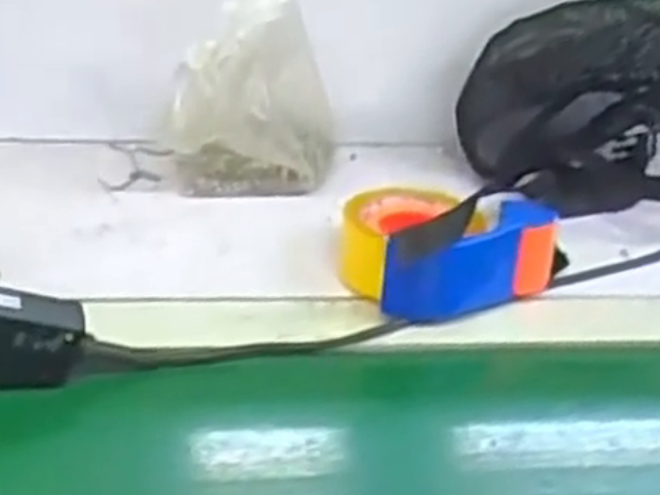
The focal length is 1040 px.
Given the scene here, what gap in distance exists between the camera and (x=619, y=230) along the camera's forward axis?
893 mm

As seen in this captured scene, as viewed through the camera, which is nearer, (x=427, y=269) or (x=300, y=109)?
(x=427, y=269)

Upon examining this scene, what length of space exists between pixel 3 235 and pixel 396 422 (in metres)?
0.381

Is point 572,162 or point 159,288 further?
point 572,162

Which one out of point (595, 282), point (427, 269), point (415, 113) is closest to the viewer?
point (427, 269)

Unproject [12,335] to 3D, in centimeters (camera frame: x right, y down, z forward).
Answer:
(-19.6, 5.5, 62.7)

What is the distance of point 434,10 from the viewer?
1.013 meters

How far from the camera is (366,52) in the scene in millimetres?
1072

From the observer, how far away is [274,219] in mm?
845

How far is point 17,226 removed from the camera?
0.790 metres

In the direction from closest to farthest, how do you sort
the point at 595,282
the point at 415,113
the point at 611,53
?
1. the point at 595,282
2. the point at 611,53
3. the point at 415,113

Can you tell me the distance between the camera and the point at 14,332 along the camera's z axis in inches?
24.66

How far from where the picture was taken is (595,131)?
1008mm

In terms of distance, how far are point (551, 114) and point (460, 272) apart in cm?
31.3

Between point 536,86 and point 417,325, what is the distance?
0.335 m

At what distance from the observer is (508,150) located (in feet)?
3.080

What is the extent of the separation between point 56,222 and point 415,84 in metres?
0.415

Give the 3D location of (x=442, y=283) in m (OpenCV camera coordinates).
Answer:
(0.080, 0.026, 0.758)

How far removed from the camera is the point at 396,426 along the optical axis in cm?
93.1

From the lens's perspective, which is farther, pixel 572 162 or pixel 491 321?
pixel 572 162

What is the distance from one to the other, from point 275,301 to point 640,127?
0.431 metres

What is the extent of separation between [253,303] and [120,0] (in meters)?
0.499

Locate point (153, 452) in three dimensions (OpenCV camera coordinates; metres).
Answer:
(-0.169, 0.196, 0.985)
